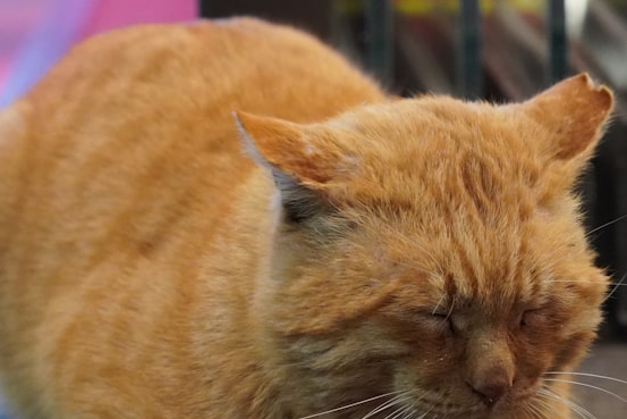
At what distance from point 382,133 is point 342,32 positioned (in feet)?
5.17

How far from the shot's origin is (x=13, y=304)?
6.46 ft

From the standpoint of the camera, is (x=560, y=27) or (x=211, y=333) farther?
(x=560, y=27)

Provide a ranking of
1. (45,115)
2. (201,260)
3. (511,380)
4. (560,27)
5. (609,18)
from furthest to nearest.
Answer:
(609,18) → (560,27) → (45,115) → (201,260) → (511,380)

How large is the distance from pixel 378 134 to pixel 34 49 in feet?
10.7

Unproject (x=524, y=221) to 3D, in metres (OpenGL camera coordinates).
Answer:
(0.24, -0.01, -1.44)

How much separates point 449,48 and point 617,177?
3.22 ft

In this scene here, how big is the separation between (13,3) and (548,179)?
4739mm

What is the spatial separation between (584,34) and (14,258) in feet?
5.55

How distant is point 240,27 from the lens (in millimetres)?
2082

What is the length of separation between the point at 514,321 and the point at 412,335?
120mm

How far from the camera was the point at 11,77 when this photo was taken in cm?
415

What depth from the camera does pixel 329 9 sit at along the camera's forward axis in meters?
2.82

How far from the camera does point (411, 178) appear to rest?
56.7 inches

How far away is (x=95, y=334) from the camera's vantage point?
1759 millimetres

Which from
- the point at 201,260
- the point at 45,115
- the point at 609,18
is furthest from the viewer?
the point at 609,18

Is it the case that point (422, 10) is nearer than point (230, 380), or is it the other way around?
point (230, 380)

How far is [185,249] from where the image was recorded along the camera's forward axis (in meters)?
1.73

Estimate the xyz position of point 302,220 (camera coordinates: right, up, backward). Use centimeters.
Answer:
(-1, -1, -145)

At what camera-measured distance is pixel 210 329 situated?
160cm

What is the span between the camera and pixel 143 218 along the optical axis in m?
1.83

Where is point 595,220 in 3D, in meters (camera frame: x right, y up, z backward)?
(0.53, -0.02, -2.40)

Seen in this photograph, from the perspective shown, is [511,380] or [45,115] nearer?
[511,380]
